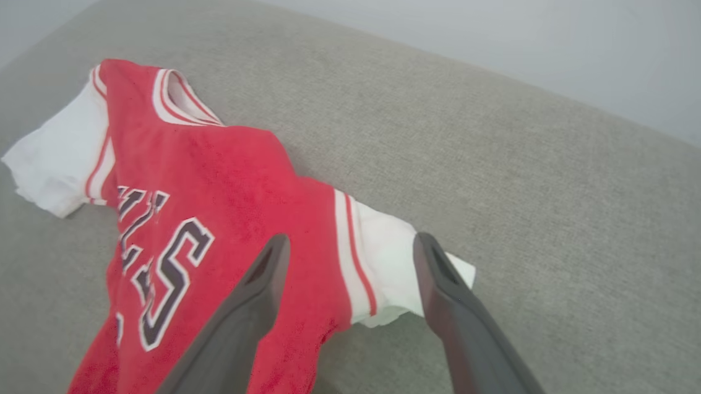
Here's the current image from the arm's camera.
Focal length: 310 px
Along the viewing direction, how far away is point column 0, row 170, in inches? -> 11.7
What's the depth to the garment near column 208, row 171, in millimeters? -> 205
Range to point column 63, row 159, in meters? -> 0.269
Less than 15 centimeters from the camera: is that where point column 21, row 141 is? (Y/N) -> N
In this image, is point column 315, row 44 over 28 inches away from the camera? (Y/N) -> N
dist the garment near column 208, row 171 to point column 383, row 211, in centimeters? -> 12.7
